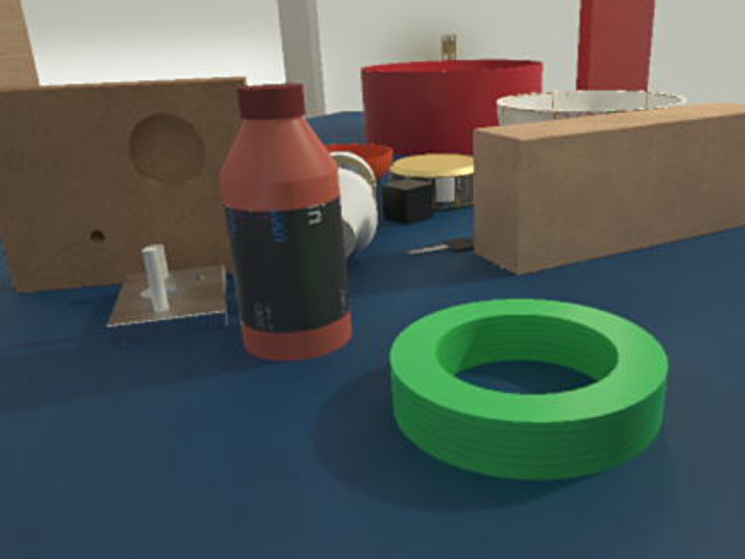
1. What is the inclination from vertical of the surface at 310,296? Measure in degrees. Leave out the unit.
0
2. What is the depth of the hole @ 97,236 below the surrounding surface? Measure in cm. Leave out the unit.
1
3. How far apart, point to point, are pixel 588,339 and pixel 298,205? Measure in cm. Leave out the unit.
14
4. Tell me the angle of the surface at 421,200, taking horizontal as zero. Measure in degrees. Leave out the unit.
90
